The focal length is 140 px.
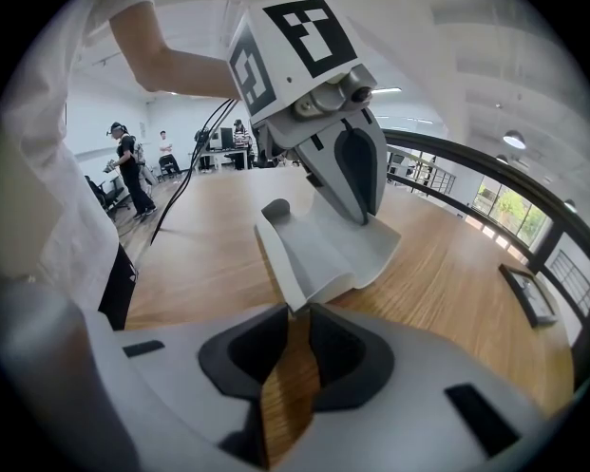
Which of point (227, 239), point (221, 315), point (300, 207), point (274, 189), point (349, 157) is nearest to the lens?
point (221, 315)

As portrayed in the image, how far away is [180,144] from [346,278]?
6.088m

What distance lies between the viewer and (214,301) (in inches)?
4.63

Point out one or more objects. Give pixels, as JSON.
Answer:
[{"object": "case", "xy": [323, 247]}]

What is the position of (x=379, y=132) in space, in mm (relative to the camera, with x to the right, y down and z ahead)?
(84, -104, 111)

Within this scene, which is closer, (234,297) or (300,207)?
(234,297)

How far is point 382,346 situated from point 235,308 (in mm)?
114

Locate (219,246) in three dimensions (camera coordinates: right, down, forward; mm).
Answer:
(-103, 14, 183)

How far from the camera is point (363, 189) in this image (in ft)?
0.457

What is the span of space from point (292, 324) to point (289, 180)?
0.455 m

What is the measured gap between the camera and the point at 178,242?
186 millimetres

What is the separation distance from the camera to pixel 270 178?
0.513 m

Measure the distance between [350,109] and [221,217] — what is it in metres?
0.253

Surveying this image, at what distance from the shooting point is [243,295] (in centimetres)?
12.6

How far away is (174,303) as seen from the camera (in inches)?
4.29

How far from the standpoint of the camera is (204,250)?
175 millimetres

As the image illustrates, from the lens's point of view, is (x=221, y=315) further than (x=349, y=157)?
No

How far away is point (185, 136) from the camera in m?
3.539
